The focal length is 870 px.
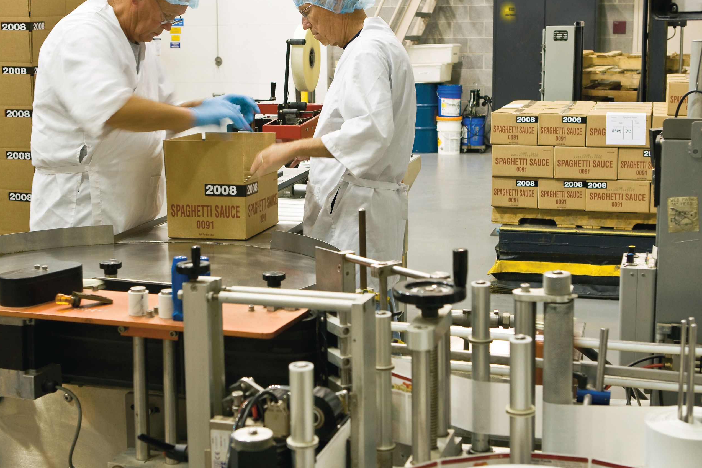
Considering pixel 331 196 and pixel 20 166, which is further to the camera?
pixel 20 166

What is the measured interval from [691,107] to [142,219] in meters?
1.49

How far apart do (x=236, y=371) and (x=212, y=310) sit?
0.27m

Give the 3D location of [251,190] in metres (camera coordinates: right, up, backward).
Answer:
(-0.26, 0.11, -2.23)

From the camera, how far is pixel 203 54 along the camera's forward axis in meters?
9.39

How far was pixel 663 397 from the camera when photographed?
157cm

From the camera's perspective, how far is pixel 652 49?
699 centimetres

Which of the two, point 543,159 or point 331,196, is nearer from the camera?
point 331,196

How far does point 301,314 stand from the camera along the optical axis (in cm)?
125

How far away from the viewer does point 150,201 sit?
8.29 feet

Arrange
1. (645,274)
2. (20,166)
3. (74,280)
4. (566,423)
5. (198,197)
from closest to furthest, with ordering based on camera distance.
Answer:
(566,423), (74,280), (645,274), (198,197), (20,166)

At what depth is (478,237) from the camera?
5510mm

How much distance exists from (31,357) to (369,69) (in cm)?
143

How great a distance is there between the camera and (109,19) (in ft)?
7.67

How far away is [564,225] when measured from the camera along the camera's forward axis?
187 inches

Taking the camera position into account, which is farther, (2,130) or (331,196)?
(2,130)

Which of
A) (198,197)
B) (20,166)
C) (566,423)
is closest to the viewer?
(566,423)

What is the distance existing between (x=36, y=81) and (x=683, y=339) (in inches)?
73.7

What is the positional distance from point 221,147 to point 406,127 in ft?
2.29

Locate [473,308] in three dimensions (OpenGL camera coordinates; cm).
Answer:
(15, -9, -108)

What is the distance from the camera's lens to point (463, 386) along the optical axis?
3.83ft

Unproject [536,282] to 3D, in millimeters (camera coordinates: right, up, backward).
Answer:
(954, -246, -4509)

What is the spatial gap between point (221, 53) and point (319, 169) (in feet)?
23.2
